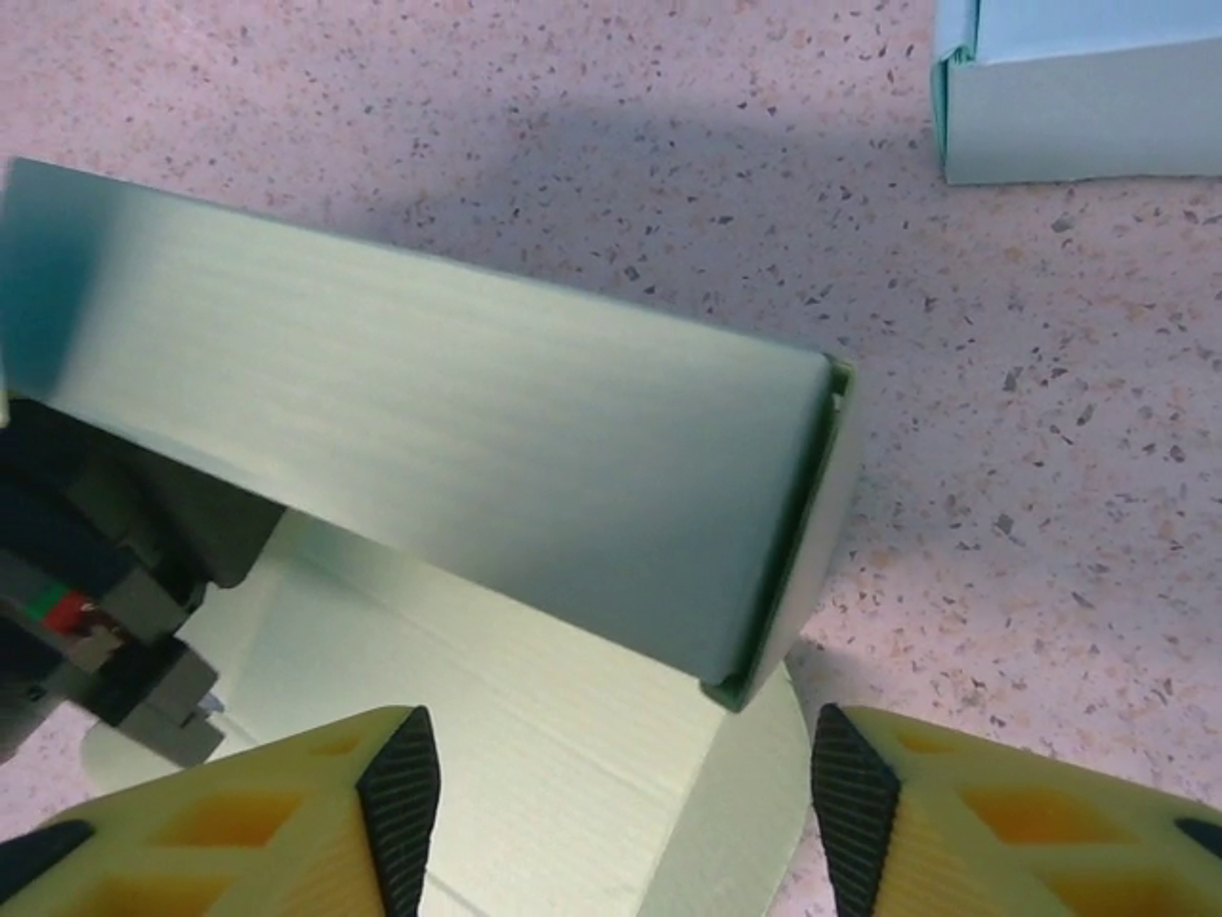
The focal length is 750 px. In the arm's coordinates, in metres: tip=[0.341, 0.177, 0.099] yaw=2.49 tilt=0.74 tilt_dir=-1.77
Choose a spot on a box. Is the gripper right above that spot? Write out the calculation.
Box: pixel (1054, 90)
Spot straight below the gripper: (767, 681)
Offset right in the picture ≈ 0.066 m
Offset up in the picture ≈ 0.112 m
Picture right, in the arm's axes = (cos(yaw), sin(yaw)) = (cos(2.49), sin(2.49)) = (-0.795, 0.606)
Picture up, in the arm's axes = (-sin(yaw), cos(yaw)) = (-0.606, -0.795)
Move = offset right × picture right + offset up × picture up = 0.066 × (-0.795, 0.606) + 0.112 × (-0.606, -0.795) = (-0.120, -0.049) m
New position = tip + move = (0.341, 0.177) + (-0.120, -0.049) = (0.221, 0.128) m
Length of the move = √((-0.120)² + (-0.049)²) = 0.130 m
Lined up (within 0.02 m)? 0.130 ≥ 0.02, so no
